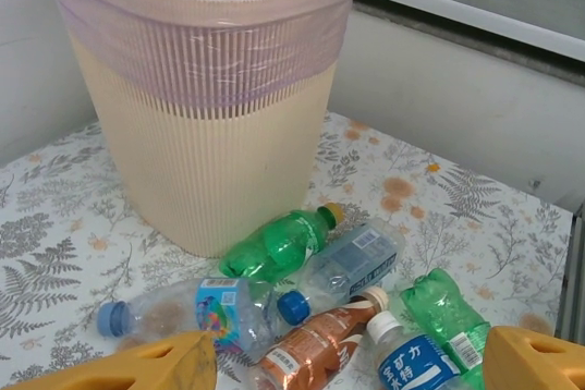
To move the blue cap at pixel column 293, row 305 onto the spot of the blue label at pixel column 418, row 365 by the shortest path, which way does it go in the image, right or left?
Right.

In which direction, leftward or rightward from the camera, would a sideways sweep of the blue label at pixel column 418, row 365 bring it into contact with the blue cap at pixel column 293, row 305?
Leftward.

